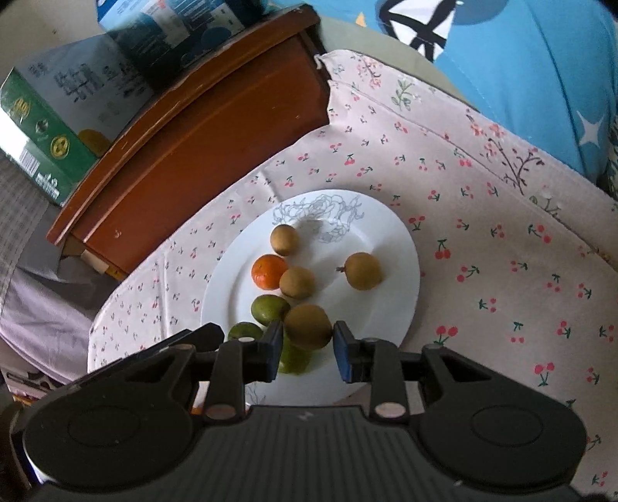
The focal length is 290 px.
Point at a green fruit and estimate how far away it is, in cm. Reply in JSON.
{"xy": [267, 307], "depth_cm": 21.6}
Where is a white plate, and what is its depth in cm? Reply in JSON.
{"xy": [338, 224], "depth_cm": 25.6}
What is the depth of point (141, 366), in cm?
7.2
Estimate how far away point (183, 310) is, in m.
0.307
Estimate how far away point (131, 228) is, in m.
0.371
